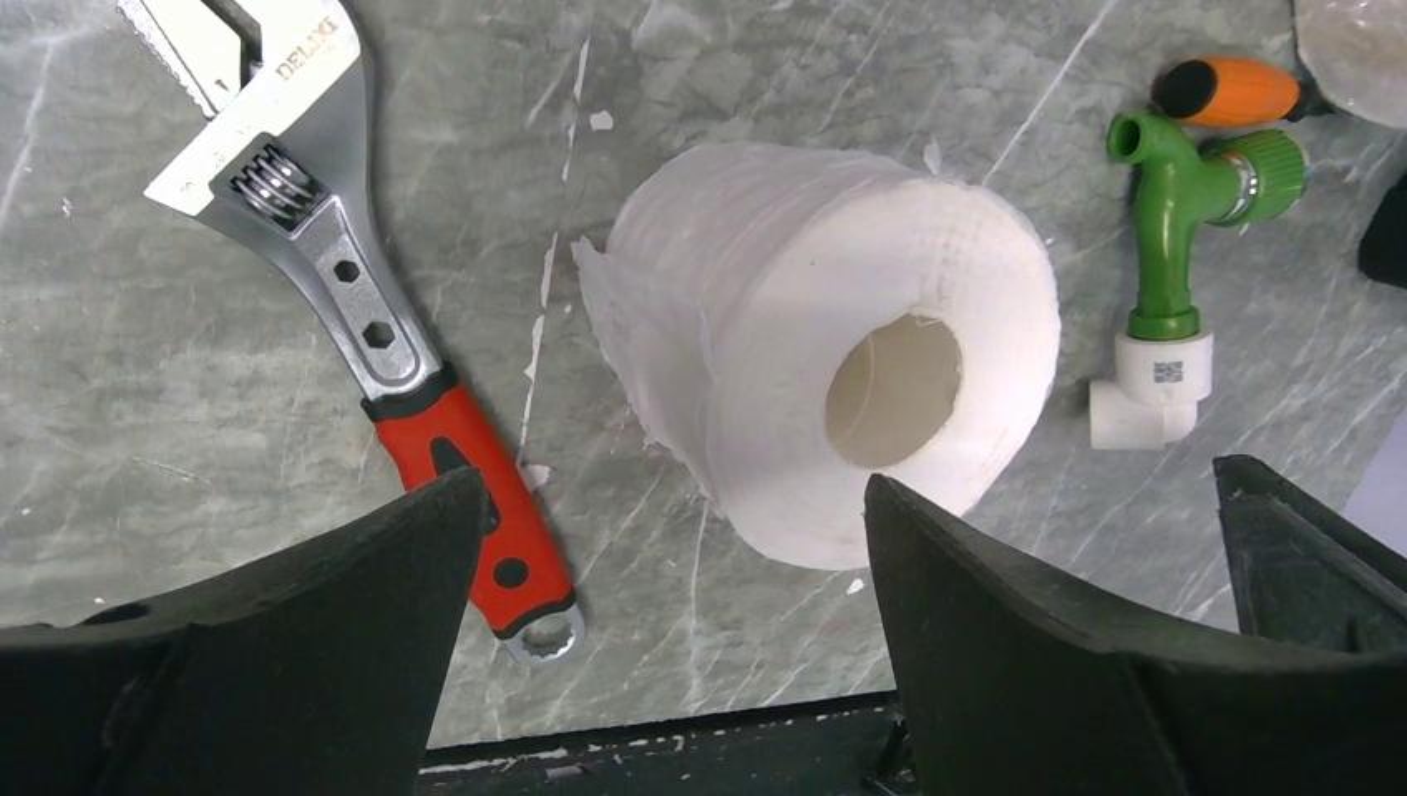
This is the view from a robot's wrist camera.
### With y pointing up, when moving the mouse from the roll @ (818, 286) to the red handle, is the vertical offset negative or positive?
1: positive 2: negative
2

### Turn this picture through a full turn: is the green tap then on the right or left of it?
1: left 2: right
2

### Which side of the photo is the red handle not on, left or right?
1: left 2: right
2

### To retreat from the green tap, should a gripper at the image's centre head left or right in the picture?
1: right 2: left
2

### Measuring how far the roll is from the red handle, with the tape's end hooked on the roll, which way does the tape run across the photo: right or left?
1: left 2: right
1

